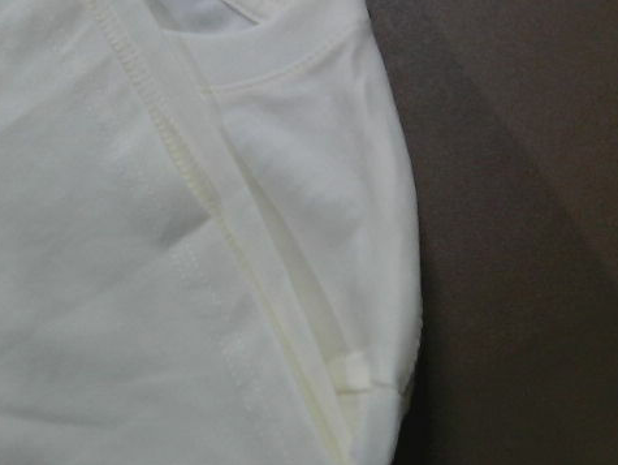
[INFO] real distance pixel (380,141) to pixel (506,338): 3 in
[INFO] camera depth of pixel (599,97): 7 in
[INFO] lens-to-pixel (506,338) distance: 7 in
